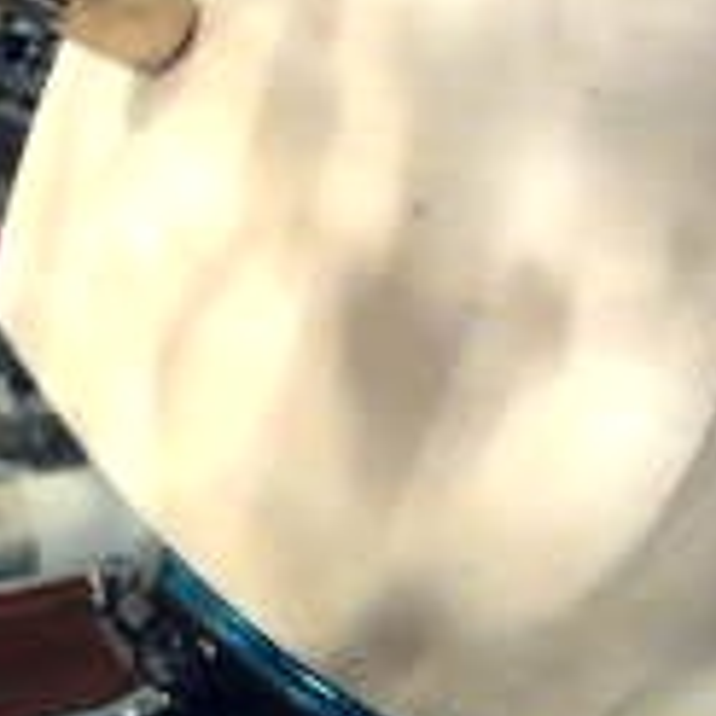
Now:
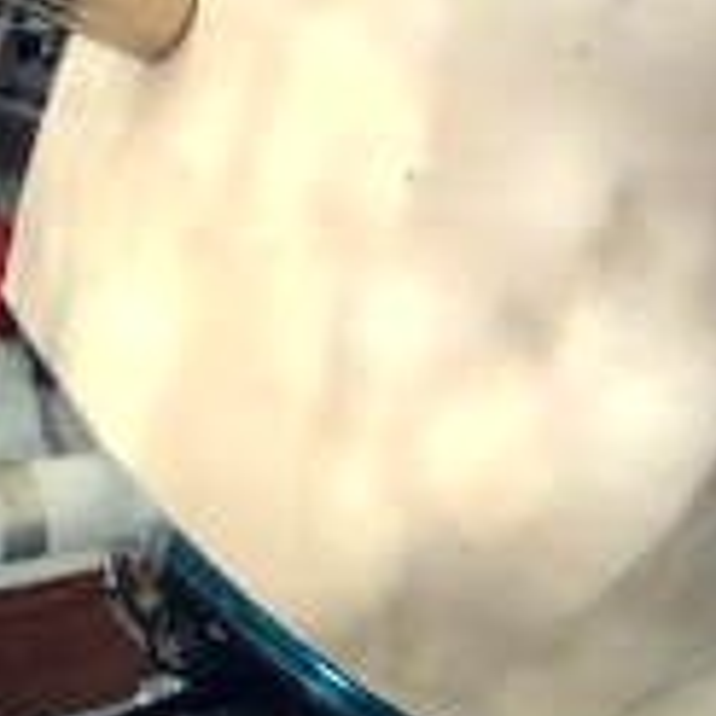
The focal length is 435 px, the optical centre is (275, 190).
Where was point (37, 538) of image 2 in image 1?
[28, 557]
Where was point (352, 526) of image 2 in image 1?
[343, 543]
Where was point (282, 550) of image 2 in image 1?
[273, 565]
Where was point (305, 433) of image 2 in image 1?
[298, 452]
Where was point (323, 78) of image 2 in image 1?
[320, 102]
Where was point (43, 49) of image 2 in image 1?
[30, 50]
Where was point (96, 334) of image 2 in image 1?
[84, 347]
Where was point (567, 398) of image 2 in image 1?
[555, 423]
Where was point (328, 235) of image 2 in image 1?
[323, 259]
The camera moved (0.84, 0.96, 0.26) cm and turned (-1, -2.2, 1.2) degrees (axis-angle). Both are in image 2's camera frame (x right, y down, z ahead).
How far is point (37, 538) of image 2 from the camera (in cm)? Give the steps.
Match in image 1: (28, 557)
Lens distortion: too large to triangulate
Estimated depth: about 28.0 cm
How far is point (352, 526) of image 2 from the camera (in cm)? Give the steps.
Match in image 1: (343, 543)
Lens distortion: too large to triangulate
Estimated depth: about 20.5 cm
